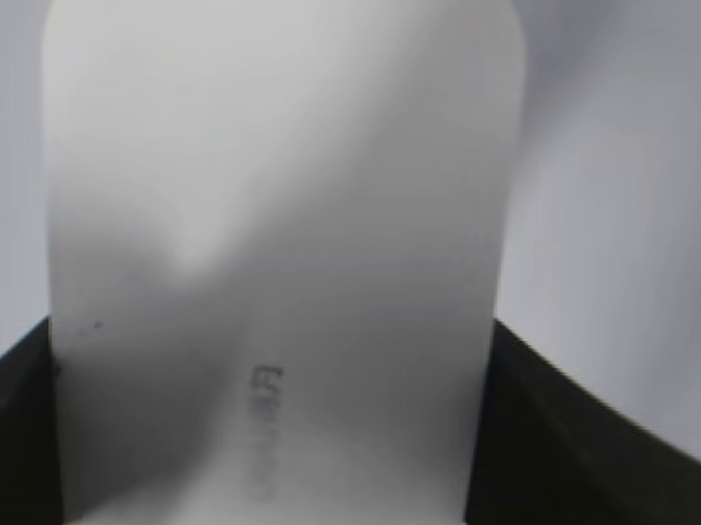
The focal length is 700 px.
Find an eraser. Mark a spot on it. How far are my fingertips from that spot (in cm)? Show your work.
Where the fingertips would meet: pixel (262, 351), depth ≈ 12.1 cm
Eraser: pixel (280, 246), depth ≈ 9.8 cm
Ahead = object depth − fingertip depth = 9.8 − 12.1 = -2.3 cm
Right of the fingertips ≈ 0.3 cm
Down from the fingertips ≈ -2.0 cm
Straight-line distance = √(ahead² + right² + down²) = √((-2.3)² + 0.3² + (-2.0)²) = 3.1 cm
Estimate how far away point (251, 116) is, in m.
0.096
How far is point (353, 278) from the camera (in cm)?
9.9
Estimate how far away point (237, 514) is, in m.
0.105
